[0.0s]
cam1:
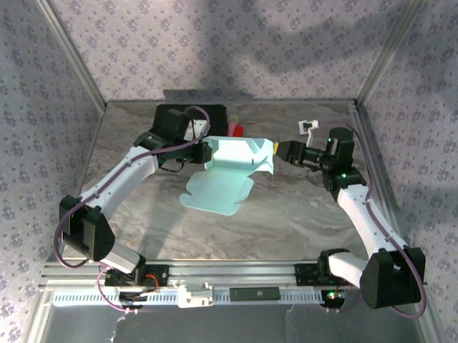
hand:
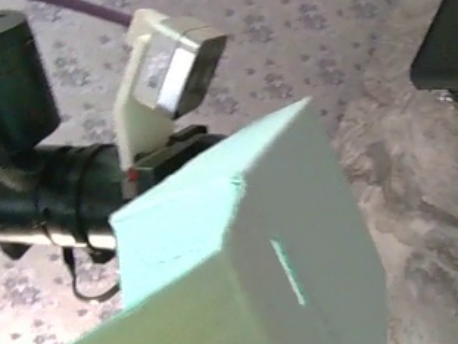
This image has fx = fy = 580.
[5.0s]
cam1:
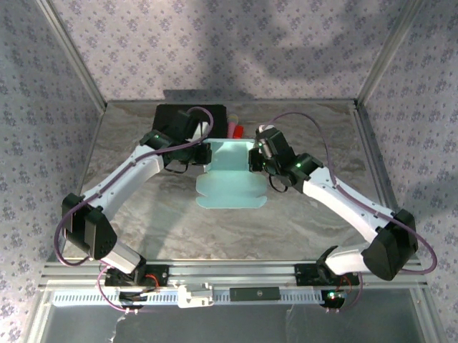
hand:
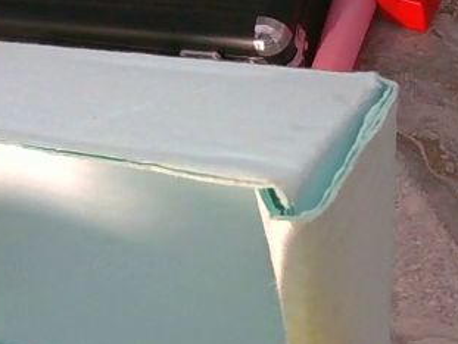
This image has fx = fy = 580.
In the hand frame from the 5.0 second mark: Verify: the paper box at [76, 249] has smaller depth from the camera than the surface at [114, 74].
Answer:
no
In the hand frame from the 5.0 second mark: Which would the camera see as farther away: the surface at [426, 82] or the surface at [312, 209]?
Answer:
The surface at [426, 82] is deeper.
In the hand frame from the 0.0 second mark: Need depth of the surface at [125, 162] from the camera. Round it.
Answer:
Somewhere near 30 centimetres.
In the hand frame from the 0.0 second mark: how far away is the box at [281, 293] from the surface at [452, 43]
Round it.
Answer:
My estimate is 46 centimetres.
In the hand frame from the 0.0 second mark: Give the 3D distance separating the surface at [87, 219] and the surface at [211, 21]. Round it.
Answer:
Estimated: 56 centimetres.
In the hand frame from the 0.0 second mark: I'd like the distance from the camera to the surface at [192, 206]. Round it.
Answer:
Roughly 13 centimetres.
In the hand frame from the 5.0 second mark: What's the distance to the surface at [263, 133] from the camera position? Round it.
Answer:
Maybe 8 centimetres.
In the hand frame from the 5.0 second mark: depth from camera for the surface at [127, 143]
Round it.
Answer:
I'd say 8 centimetres.
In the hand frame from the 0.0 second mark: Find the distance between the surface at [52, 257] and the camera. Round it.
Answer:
78 centimetres or so.
